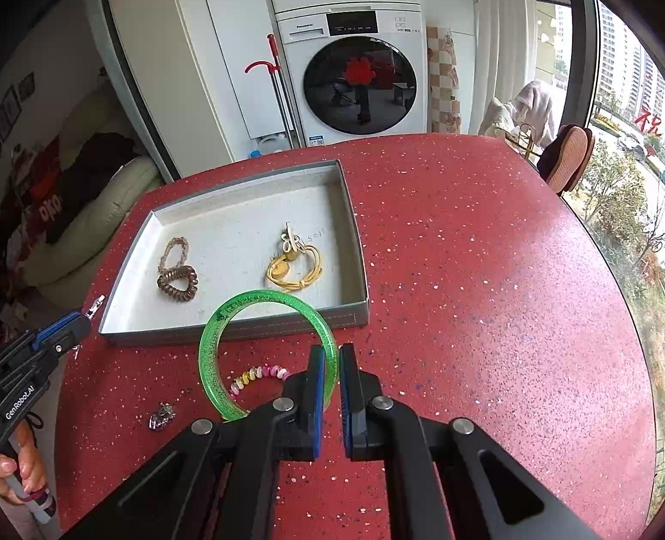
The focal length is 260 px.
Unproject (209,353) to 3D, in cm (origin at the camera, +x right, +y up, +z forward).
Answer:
(-6.7, -4.4, 12.7)

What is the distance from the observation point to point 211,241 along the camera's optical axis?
300 mm

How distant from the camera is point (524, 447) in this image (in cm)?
12.3

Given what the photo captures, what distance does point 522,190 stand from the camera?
29.4cm

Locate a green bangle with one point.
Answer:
[211,359]

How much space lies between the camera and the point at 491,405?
0.152 meters

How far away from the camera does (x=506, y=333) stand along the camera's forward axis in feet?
0.605

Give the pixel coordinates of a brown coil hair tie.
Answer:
[179,284]

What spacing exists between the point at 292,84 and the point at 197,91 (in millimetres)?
419

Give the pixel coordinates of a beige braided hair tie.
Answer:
(174, 253)

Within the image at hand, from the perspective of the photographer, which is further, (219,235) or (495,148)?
(495,148)

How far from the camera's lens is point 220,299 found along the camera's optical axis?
24.3 cm

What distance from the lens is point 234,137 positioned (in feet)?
3.140

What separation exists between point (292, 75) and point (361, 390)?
1.204m

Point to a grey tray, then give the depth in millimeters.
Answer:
[234, 332], 203 millimeters

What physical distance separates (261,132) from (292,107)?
286 mm

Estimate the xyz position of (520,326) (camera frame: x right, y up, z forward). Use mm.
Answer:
(166, -47, 184)

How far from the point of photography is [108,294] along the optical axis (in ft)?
0.952

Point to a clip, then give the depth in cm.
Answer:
(296, 264), 25.4 cm

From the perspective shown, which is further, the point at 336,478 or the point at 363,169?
the point at 363,169

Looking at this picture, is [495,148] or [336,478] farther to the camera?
[495,148]

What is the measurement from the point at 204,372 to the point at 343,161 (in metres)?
0.345

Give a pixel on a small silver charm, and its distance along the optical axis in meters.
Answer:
(162, 416), 0.171 meters
